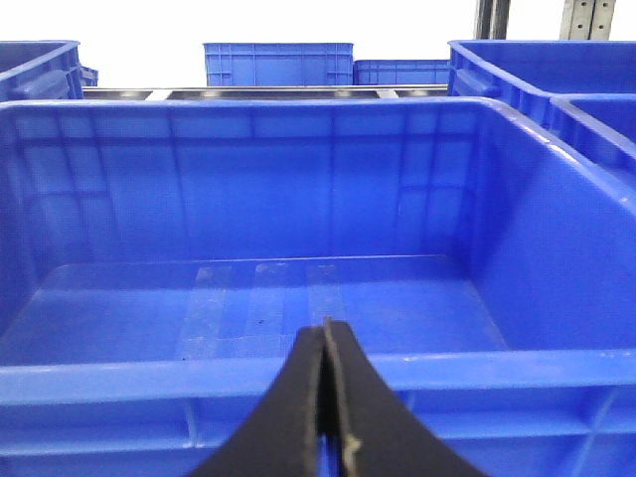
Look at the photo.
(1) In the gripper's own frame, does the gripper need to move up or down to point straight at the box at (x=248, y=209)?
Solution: Shift down.
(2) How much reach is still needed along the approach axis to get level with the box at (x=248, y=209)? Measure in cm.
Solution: 30.7 cm more.
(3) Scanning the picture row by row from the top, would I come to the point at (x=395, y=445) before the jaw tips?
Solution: No.
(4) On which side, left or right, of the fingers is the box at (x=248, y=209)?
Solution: My answer: left.
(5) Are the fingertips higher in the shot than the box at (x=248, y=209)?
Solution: No.
